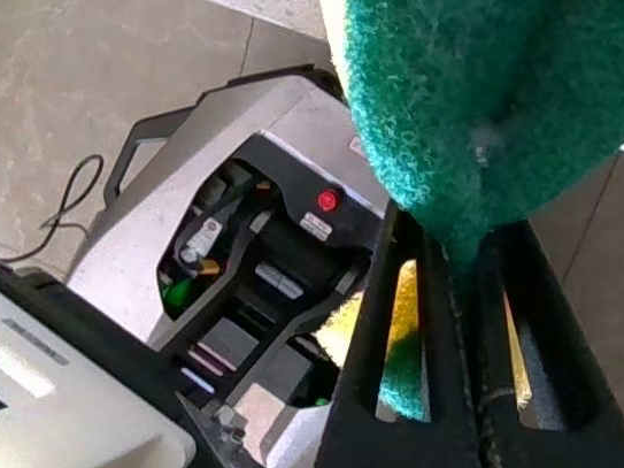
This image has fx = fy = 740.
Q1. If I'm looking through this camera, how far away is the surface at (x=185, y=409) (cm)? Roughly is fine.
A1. 46cm

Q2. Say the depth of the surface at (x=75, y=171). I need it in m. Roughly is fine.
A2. 1.57m

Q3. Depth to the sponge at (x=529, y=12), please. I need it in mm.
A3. 92mm

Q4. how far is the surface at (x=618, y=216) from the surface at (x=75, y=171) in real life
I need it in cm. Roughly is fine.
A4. 108cm

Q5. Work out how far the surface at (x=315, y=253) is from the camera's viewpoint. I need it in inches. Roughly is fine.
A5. 44in

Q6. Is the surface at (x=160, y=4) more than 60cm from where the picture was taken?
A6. yes

